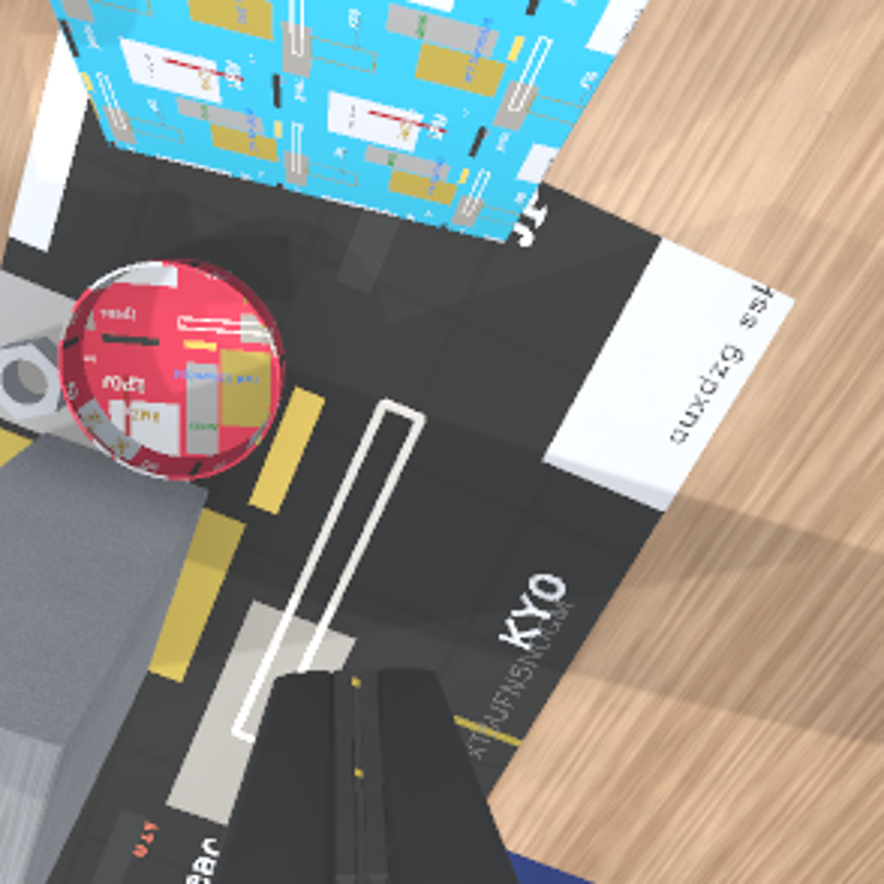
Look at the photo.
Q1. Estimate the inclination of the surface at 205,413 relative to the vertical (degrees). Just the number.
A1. 90

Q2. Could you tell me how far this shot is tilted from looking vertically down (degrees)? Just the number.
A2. 19

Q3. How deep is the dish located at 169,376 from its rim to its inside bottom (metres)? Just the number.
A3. 0.018

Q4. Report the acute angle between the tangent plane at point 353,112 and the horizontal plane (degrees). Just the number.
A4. 59

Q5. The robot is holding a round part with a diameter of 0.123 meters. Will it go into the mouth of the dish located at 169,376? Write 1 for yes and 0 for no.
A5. 0

